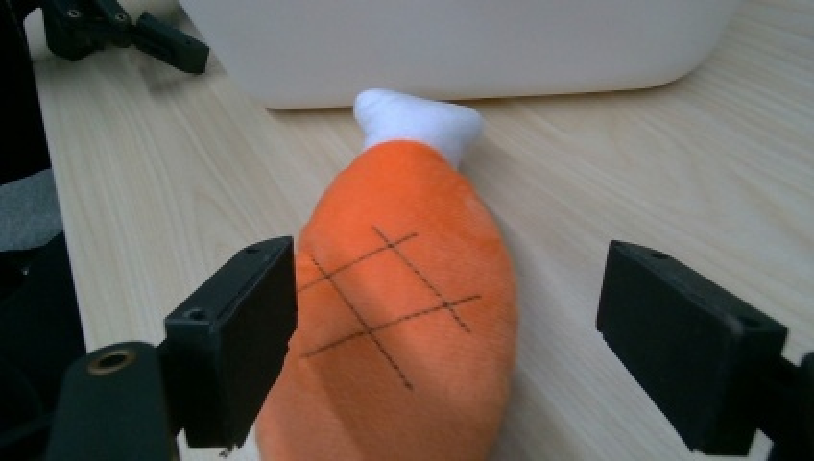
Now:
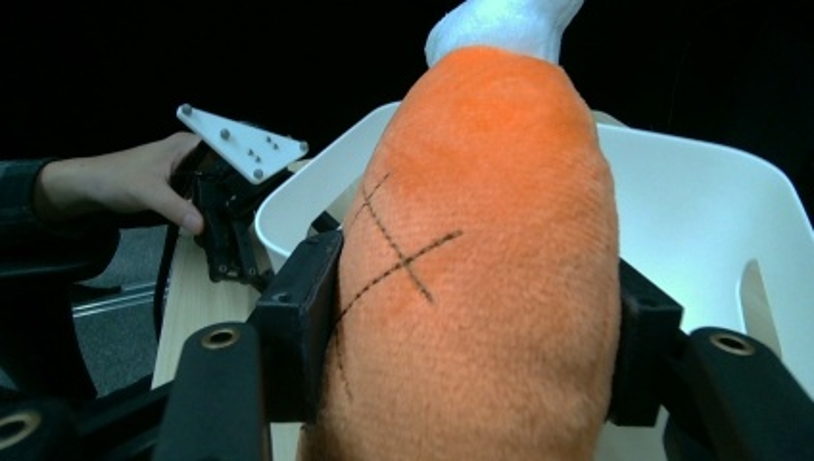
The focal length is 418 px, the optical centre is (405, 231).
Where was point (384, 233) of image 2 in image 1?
moved
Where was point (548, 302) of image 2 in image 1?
moved
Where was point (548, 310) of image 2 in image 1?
moved
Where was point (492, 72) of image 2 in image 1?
moved
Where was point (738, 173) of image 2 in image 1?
out of view
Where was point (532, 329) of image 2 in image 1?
moved
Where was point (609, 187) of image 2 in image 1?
moved
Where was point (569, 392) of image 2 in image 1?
moved
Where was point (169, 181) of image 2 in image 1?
out of view
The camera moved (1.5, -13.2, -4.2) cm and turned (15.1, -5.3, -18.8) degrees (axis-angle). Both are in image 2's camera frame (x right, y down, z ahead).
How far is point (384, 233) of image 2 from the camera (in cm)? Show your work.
Match in image 1: it moved, so can't triangulate
Estimated depth ≈ 7.4 cm
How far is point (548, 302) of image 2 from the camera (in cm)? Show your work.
Match in image 1: it moved, so can't triangulate
Estimated depth ≈ 6.2 cm
